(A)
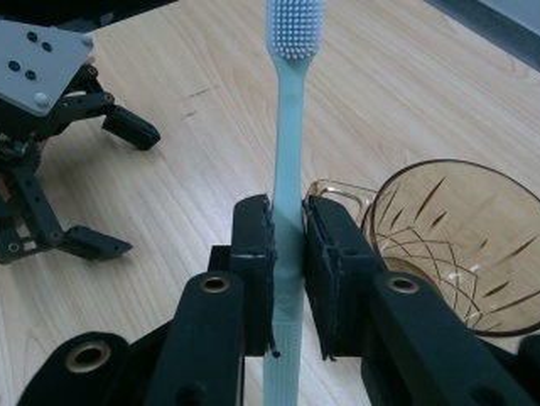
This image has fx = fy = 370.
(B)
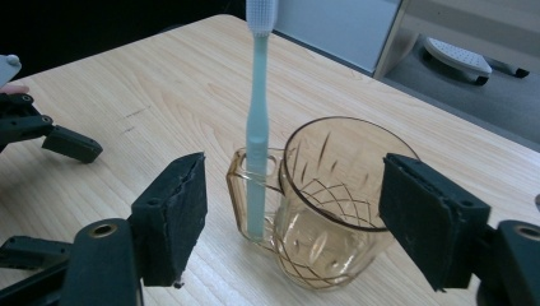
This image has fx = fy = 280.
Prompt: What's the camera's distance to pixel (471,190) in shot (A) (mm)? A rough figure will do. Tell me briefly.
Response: Pixel (471,190) in shot (A) sits about 177 mm away.

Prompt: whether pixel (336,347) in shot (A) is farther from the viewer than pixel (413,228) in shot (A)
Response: Nope

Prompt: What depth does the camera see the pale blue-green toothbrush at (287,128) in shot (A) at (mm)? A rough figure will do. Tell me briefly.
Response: 97 mm, roughly.

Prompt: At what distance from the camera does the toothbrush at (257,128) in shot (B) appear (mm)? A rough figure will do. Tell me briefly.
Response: It's roughly 147 mm from the lens.

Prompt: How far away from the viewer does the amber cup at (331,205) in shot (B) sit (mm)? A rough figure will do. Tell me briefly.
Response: About 236 mm from the camera.

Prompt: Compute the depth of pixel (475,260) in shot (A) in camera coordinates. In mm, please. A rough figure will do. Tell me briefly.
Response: Pixel (475,260) in shot (A) sits about 202 mm away.

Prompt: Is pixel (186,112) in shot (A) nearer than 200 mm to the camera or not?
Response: Nope

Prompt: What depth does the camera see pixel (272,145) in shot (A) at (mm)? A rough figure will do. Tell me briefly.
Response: About 300 mm from the camera.

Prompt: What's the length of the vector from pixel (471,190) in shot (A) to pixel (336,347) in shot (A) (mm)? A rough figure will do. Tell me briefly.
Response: Straight line: 132 mm.

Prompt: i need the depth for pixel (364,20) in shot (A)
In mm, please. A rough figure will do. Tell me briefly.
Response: Roughly 397 mm from the viewpoint.

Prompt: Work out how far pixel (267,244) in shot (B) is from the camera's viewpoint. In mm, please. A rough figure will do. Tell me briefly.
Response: Looks like 208 mm.

